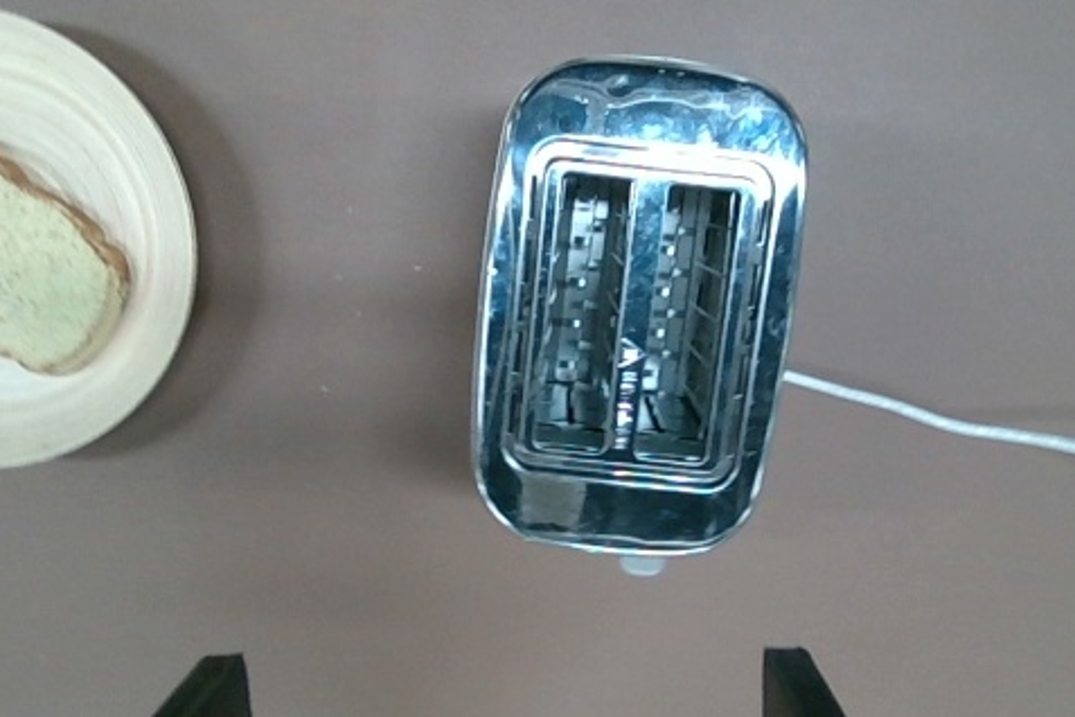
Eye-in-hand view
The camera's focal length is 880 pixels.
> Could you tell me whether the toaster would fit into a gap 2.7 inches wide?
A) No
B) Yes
A
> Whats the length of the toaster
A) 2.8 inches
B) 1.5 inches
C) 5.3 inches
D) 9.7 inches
D
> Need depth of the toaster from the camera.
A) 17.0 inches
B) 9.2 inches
A
